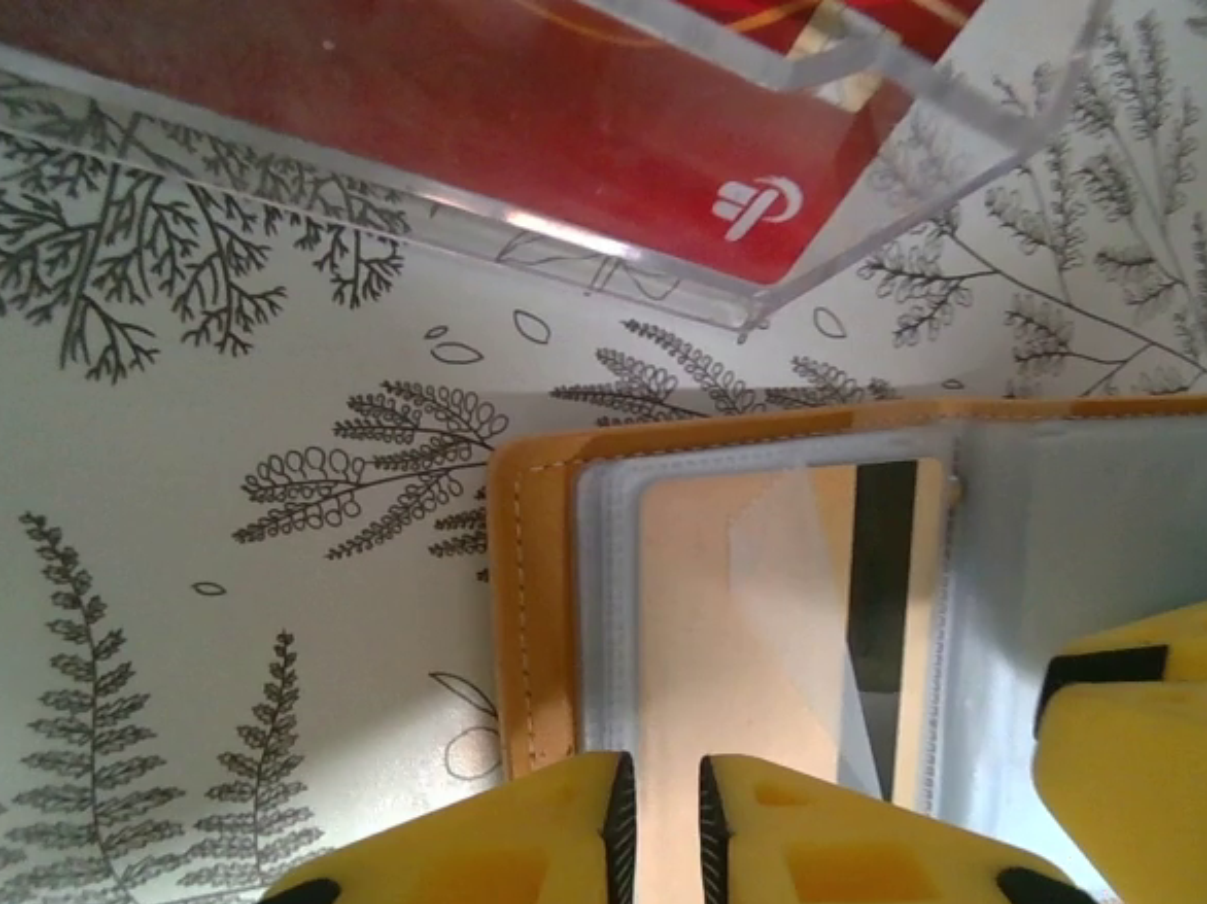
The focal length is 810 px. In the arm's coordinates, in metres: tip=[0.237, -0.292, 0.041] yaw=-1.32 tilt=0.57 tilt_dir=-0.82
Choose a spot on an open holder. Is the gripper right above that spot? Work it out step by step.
Open holder: pixel (528, 618)
Spot straight below the gripper: (613, 736)
Gap right in the picture ≈ -0.010 m
Gap up in the picture ≈ 0.017 m
Picture right, in the arm's axes = (cos(yaw), sin(yaw)) = (cos(-1.32), sin(-1.32)) = (0.248, -0.969)
Picture up, in the arm's axes = (-sin(yaw), cos(yaw)) = (0.969, 0.248)
Move = gap right × picture right + gap up × picture up = -0.010 × (0.248, -0.969) + 0.017 × (0.969, 0.248) = (0.014, 0.014) m
Target = tip + move = (0.237, -0.292) + (0.014, 0.014) = (0.251, -0.278) m
Length of the move = √(0.014² + 0.014²) = 0.01980 m
Lined up (within 0.02 m)? 0.01980 < 0.02, so yes
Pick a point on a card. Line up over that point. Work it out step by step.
Card: pixel (878, 598)
Spot straight below the gripper: (613, 736)
Gap right in the picture ≈ 0.045 m
Gap up in the picture ≈ 0.011 m
Picture right, in the arm's axes = (cos(yaw), sin(yaw)) = (cos(-1.32), sin(-1.32)) = (0.248, -0.969)
Picture up, in the arm's axes = (-sin(yaw), cos(yaw)) = (0.969, 0.248)
Move = gap right × picture right + gap up × picture up = 0.045 × (0.248, -0.969) + 0.011 × (0.969, 0.248) = (0.022, -0.041) m
Target = tip + move = (0.237, -0.292) + (0.022, -0.041) = (0.259, -0.333) m
Length of the move = √(0.022² + (-0.041)²) = 0.047 m
Lined up already (within 0.02 m)? 0.047 ≥ 0.02, so no
